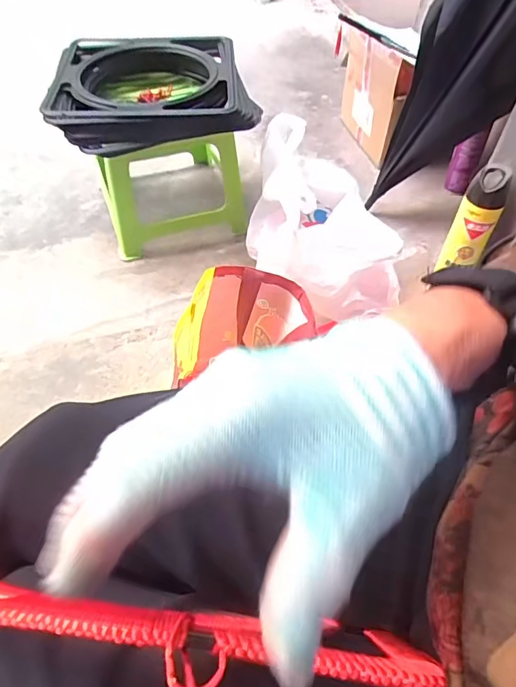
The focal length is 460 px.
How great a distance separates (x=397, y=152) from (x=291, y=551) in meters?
1.056

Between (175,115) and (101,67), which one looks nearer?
(175,115)

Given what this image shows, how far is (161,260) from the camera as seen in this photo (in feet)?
3.382

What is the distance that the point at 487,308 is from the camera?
0.209m

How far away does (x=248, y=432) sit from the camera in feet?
0.500

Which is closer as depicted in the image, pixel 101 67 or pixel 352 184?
pixel 352 184

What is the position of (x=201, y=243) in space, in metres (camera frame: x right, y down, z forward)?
(-0.129, -0.229, 1.065)

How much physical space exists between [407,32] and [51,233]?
1.024 m

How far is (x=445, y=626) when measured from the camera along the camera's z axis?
199 millimetres

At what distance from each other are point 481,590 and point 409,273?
851mm

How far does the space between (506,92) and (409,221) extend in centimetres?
30.5

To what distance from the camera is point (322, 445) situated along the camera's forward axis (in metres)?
0.155

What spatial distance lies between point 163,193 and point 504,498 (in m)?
1.152

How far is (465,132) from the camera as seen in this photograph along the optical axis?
0.925 metres

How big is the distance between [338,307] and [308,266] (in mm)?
115

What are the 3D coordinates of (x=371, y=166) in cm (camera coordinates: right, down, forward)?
(29.9, -46.6, 122.5)

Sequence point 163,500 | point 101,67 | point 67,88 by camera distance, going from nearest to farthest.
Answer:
point 163,500 < point 67,88 < point 101,67

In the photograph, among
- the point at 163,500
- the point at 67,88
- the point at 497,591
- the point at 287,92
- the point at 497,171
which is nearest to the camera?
the point at 163,500

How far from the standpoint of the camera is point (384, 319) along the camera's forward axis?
0.620 ft

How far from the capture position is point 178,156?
1.212 meters

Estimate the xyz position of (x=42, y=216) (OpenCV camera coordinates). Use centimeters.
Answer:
(-51.5, -30.3, 110.9)

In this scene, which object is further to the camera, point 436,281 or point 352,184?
point 352,184

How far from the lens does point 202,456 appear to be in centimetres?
14.9
